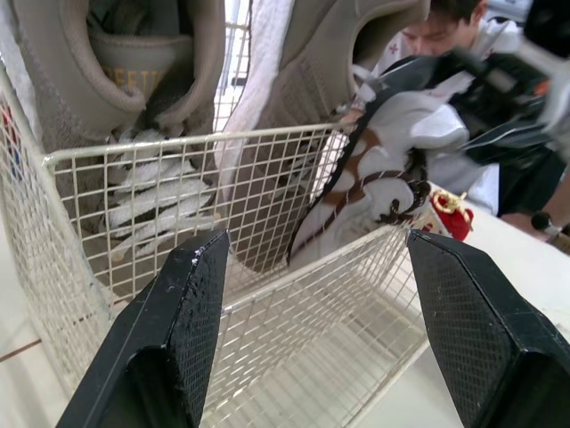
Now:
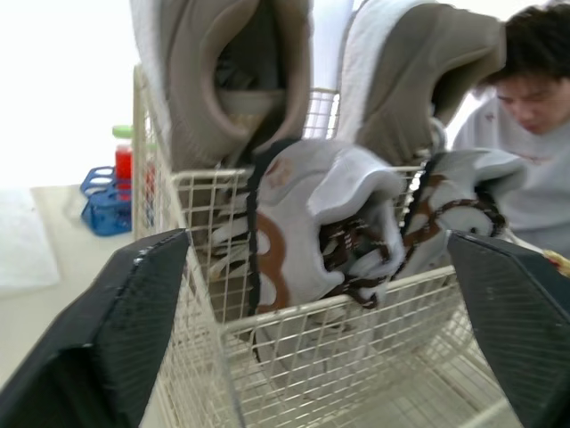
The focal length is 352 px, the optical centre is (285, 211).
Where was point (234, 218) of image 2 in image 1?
[136, 194]
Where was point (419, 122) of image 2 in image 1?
[342, 75]
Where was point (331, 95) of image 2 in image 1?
[239, 31]
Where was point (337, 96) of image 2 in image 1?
[246, 33]
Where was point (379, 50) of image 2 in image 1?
out of view
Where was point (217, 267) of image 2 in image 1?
[119, 251]
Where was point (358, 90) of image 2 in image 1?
[273, 31]
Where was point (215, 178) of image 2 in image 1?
[105, 156]
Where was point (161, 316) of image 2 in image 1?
on the gripper
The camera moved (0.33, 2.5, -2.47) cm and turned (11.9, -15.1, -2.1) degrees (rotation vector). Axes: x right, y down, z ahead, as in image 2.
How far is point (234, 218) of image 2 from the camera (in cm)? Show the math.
Match in image 1: (136, 194)
Lens distortion: small
Without the rotation = (136, 194) rotated by (-11.9, 15.1, 2.1) degrees = (235, 263)
Shift in y = 263 - 218 = 45 px
Pixels from centre = 263 - 211 = 52 px
Depth = (focal length * move down - pixels from centre * move ahead) / shift = (352 * 2.5 - 52 * (-2.47)) / 45 = (880 - (-128.44)) / 45 = 1008.44 / 45 = 22.4 cm
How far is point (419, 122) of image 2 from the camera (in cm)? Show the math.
Match in image 1: (342, 75)
Lens distortion: small
Without the rotation = (342, 75) rotated by (-11.9, 15.1, 2.1) degrees = (442, 151)
Shift in y = 151 - 122 = 29 px
Pixels from centre = 151 - 211 = -60 px
Depth = (focal length * move down - pixels from centre * move ahead) / shift = (352 * 2.5 - (-60) * (-2.47)) / 29 = (880 - 148.2) / 29 = 731.8 / 29 = 25.2 cm
